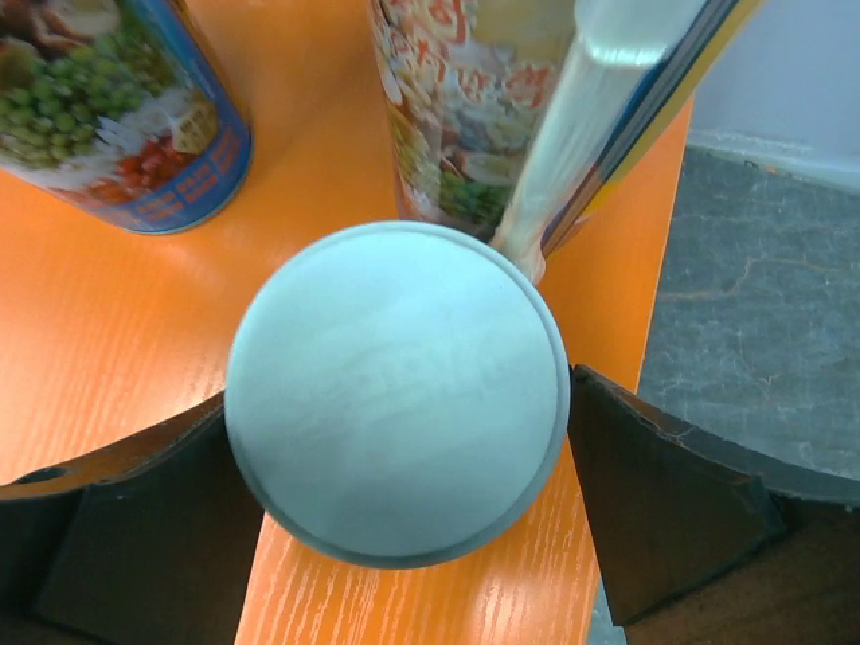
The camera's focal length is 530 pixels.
Putting the tall labelled can seen at x=121, y=121 and the pale plastic lid seen at x=398, y=395 in a lunchbox without changing their sideways order in the image, on which side does the pale plastic lid seen at x=398, y=395 end up: left or right?

right

With x increasing to the right across the image, is the x-coordinate of the tall labelled can seen at x=121, y=121 less than that of the pale-lidded can seen at x=470, y=67?

yes

If someone wrongly assumed the tall labelled can seen at x=121, y=121 and the pale-lidded can seen at x=470, y=67 were equally far from the camera, would they underestimate or overestimate how big the pale-lidded can seen at x=470, y=67 is compared with the tall labelled can seen at x=121, y=121?

overestimate

Which of the pale-lidded can seen at x=470, y=67 or the tall labelled can seen at x=121, y=121 would a ball rolled straight from the camera at constant speed hit first, if aimed at each in turn?

the pale-lidded can

